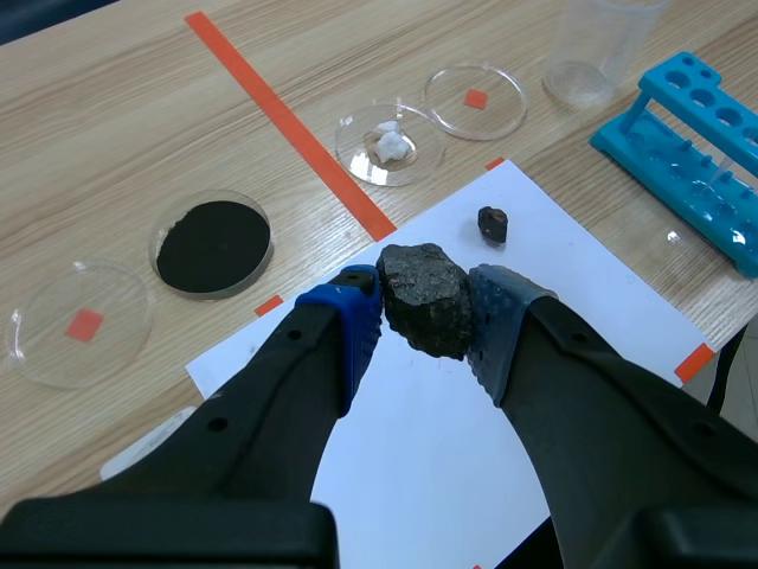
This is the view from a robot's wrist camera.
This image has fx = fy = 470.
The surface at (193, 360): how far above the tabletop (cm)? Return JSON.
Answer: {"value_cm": 0.0}
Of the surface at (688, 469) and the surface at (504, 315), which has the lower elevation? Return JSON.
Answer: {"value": "surface at (504, 315)"}
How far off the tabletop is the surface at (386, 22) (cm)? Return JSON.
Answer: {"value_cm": 0.0}
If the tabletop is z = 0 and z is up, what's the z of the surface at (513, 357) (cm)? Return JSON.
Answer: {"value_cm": 18.6}
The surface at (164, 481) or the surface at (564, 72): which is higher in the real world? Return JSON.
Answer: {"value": "surface at (164, 481)"}
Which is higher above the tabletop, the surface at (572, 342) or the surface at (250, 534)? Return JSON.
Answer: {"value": "surface at (250, 534)"}
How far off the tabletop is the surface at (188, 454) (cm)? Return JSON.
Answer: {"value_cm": 21.9}
